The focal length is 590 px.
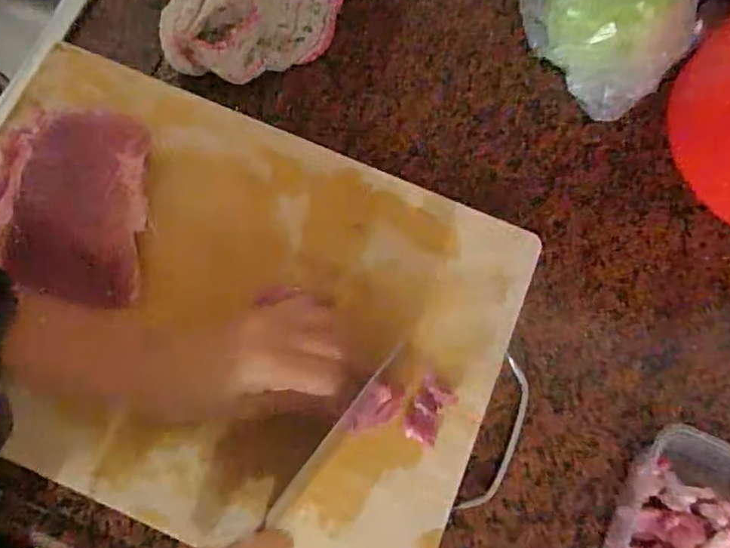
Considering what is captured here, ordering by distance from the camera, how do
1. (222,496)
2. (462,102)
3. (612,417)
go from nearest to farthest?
(222,496) → (612,417) → (462,102)

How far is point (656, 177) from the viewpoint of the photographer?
0.460m

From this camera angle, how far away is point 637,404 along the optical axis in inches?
16.82

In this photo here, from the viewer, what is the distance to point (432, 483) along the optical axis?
1.293ft

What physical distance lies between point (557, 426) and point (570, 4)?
0.298m

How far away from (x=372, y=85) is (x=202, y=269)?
7.87 inches

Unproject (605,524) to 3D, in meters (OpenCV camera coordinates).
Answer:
(0.159, 0.166, 0.410)

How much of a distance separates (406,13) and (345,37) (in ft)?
0.189

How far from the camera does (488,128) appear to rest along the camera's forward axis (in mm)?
464

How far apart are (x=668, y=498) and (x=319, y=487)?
0.743 ft

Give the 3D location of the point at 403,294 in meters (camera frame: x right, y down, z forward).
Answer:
(0.026, 0.014, 0.416)

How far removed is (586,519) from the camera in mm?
411

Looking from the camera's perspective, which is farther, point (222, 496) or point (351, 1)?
point (351, 1)

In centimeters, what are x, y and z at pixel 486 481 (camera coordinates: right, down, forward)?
(8.2, 13.9, 41.1)

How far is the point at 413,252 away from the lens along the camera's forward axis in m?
0.423

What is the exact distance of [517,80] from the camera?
0.472 meters

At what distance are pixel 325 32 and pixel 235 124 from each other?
0.377ft

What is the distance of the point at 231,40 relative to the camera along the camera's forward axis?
16.71 inches

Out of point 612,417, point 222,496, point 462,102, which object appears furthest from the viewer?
point 462,102

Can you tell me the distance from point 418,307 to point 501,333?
5.9 centimetres

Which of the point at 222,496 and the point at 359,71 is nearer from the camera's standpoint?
the point at 222,496

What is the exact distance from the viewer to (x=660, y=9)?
413 mm

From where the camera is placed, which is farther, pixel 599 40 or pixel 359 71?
pixel 359 71
